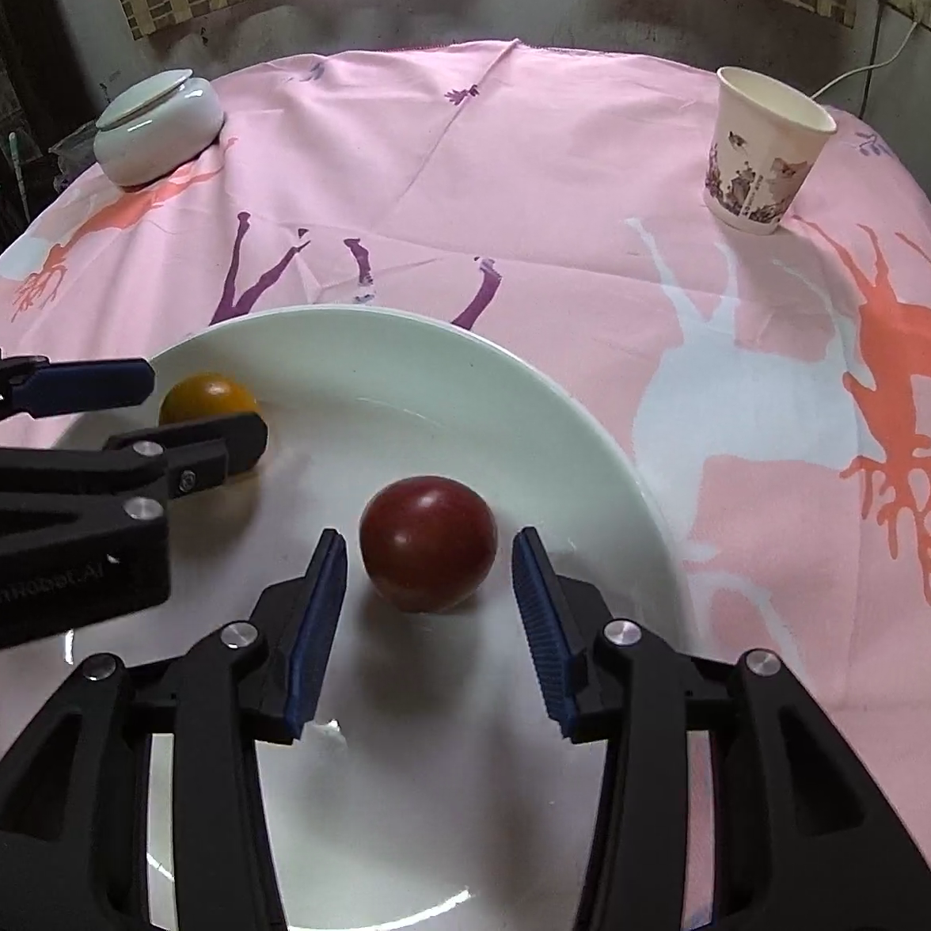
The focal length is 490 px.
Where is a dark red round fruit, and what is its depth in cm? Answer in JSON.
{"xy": [426, 544], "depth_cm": 11.3}
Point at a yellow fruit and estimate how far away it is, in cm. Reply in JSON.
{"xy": [208, 398], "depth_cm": 15.6}
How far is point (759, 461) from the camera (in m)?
0.15
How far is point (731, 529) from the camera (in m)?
0.14
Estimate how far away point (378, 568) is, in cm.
11.6
